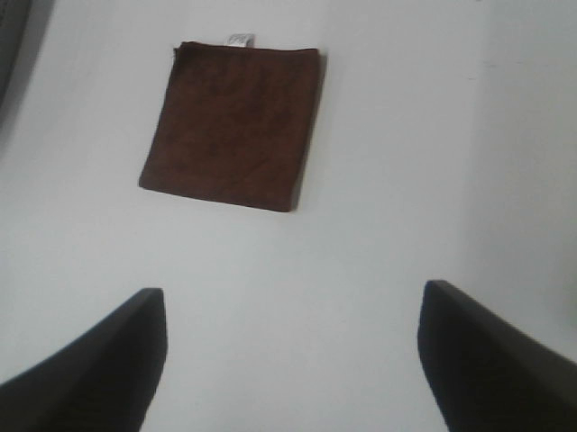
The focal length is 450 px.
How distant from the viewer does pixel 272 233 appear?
0.428 m

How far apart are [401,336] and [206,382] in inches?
7.13

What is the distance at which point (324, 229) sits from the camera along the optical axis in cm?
41.5

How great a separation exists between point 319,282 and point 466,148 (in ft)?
0.574

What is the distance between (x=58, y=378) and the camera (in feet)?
0.250

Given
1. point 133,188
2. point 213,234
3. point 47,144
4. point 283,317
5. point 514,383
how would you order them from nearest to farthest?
point 514,383 < point 283,317 < point 213,234 < point 133,188 < point 47,144

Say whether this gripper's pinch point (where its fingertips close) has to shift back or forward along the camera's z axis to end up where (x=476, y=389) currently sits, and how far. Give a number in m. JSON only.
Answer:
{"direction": "back", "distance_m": 0.030}

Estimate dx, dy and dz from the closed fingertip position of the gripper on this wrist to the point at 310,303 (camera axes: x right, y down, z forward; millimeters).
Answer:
(19, 61, 283)

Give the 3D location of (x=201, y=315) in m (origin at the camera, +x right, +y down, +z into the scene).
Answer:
(-0.083, 0.109, 0.430)

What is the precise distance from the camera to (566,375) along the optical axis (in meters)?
0.075

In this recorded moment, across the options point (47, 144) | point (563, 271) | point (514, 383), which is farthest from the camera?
point (47, 144)

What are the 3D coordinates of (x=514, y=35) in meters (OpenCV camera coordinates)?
(0.201, -0.148, 0.407)

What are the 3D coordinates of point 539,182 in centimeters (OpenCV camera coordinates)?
(20.5, -1.5, 37.3)

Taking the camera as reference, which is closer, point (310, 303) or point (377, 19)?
point (310, 303)

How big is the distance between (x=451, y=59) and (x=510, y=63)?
5.0 centimetres

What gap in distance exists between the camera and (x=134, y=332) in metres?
0.097

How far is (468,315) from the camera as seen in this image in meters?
0.096

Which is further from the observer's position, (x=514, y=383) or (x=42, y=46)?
(x=42, y=46)

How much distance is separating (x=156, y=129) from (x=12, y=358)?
0.285 meters

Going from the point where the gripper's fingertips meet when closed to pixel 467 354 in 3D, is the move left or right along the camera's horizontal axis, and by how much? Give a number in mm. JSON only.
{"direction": "right", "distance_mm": 37}

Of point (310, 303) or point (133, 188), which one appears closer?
point (310, 303)

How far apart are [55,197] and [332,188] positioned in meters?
0.314

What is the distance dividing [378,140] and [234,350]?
0.767ft

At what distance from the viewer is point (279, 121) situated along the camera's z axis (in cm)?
44.4

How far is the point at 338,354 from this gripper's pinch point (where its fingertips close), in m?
0.287

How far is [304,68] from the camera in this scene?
1.470 feet

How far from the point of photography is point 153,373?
109 mm
